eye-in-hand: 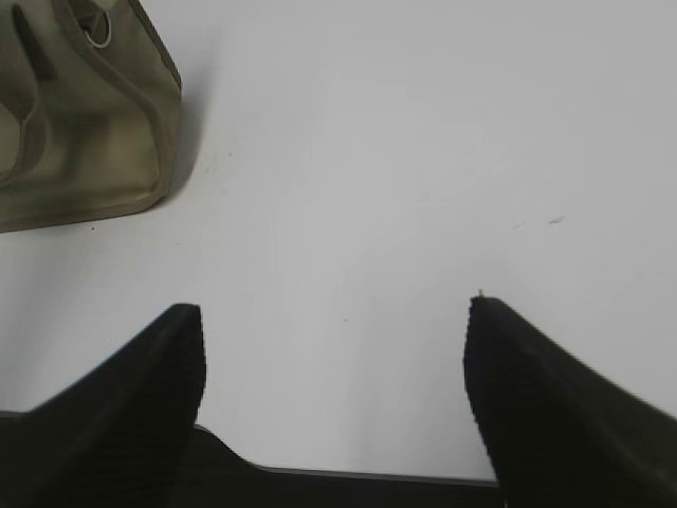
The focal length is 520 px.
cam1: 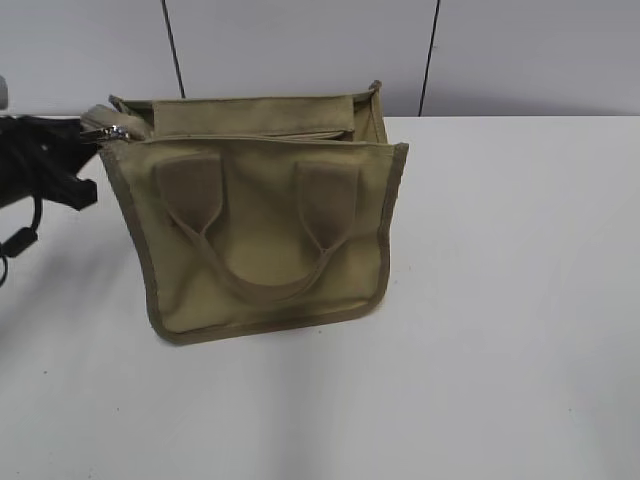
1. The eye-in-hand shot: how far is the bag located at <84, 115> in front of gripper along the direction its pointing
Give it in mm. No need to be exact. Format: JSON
{"result_mm": 301}
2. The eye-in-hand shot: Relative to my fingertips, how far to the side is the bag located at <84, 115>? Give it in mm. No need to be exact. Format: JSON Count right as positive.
{"right_mm": -184}
